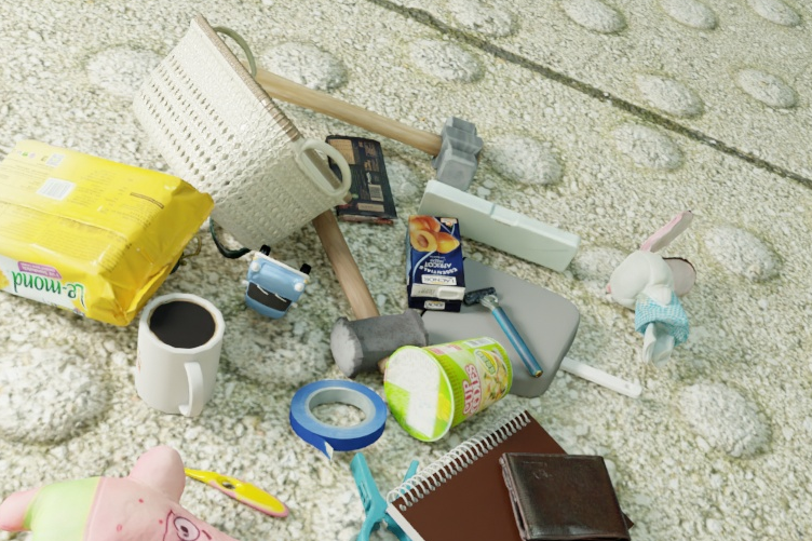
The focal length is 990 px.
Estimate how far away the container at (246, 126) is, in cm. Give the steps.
Endpoints: (156, 67), (312, 221)
Physical span ≈ 23.4 cm
Span in the image = √((312 − 156)² + (221 − 67)²) = 219 px
Distance from the camera = focal length × physical span ÷ span in the image = 990 × 23.4 ÷ 219 = 105.8 cm
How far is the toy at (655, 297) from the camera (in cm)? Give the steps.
Endpoints: (676, 215), (659, 364)
Physical span ≈ 18.3 cm
Span in the image = √((676 − 659)² + (364 − 215)²) = 150 px
Distance from the camera = focal length × physical span ÷ span in the image = 990 × 18.3 ÷ 150 = 120.8 cm
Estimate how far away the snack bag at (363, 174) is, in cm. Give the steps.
Endpoints: (355, 137), (367, 222)
Physical span ≈ 10.8 cm
Span in the image = √((367 − 355)² + (222 − 137)²) = 86 px
Distance from the camera = focal length × physical span ÷ span in the image = 990 × 10.8 ÷ 86 = 124.3 cm
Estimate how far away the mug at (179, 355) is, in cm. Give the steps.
Endpoints: (185, 293), (186, 417)
Physical span ≈ 11.6 cm
Span in the image = √((186 − 185)² + (417 − 293)²) = 124 px
Distance from the camera = focal length × physical span ÷ span in the image = 990 × 11.6 ÷ 124 = 92.6 cm
